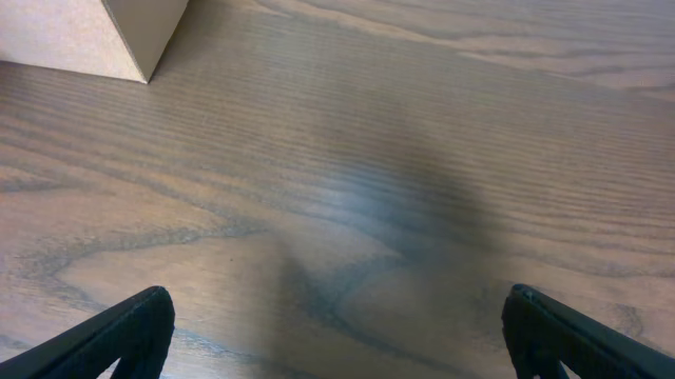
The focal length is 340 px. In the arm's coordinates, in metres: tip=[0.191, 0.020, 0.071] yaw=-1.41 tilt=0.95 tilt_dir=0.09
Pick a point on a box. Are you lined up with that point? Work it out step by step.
Box: at (99, 37)
Where the gripper would land if lowered vertically: (317, 342)
Offset right in the picture ≈ -0.138 m
Offset up in the picture ≈ 0.160 m
Picture right, in the arm's axes = (cos(yaw), sin(yaw)) = (cos(-1.41), sin(-1.41)) = (0.160, -0.987)
Picture up, in the arm's axes = (-sin(yaw), cos(yaw)) = (0.987, 0.160)
Move = offset right × picture right + offset up × picture up = -0.138 × (0.160, -0.987) + 0.160 × (0.987, 0.160) = (0.136, 0.162) m
Target = tip + move = (0.191, 0.020) + (0.136, 0.162) = (0.327, 0.182) m
Distance to move = √(0.136² + 0.162²) = 0.212 m
Lined up (within 0.02 m)? 0.212 ≥ 0.02, so no
